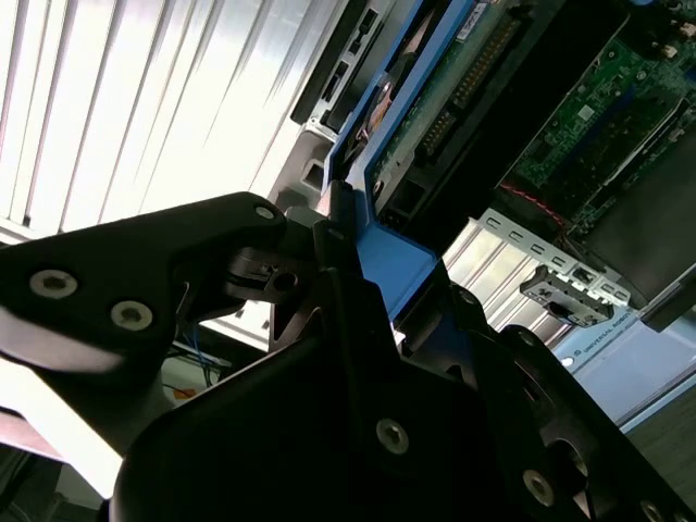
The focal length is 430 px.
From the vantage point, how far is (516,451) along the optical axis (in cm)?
7.5

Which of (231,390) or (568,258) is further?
(568,258)

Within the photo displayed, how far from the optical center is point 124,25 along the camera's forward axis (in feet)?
1.34

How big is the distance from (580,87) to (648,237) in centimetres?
16.1

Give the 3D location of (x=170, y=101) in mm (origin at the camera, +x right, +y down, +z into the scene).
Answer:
(-183, -162, 443)

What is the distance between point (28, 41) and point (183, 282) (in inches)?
18.85

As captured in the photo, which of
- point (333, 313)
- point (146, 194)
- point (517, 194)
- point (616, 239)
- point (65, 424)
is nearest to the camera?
point (65, 424)

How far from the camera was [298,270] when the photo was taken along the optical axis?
11.0cm

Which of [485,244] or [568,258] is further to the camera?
[485,244]

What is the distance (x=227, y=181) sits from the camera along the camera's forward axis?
488mm

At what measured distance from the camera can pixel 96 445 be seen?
0.06 metres

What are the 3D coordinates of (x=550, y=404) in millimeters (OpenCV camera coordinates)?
(51, 36, 106)

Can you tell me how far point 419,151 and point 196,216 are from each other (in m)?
0.07

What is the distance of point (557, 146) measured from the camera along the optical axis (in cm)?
44.6

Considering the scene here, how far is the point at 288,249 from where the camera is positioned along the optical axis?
0.359 feet

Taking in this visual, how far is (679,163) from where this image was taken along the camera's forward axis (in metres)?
0.43

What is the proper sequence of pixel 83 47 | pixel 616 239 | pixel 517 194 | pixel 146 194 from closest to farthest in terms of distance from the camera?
1. pixel 517 194
2. pixel 83 47
3. pixel 616 239
4. pixel 146 194

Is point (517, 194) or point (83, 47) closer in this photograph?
point (517, 194)

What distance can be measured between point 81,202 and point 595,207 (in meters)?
0.59

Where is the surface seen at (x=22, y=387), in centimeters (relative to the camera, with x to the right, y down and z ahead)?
(-5.1, 2.1, 6.7)

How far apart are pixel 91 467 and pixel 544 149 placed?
476 millimetres

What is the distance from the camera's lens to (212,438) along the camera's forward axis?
0.197ft

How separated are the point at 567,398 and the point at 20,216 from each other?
613 millimetres
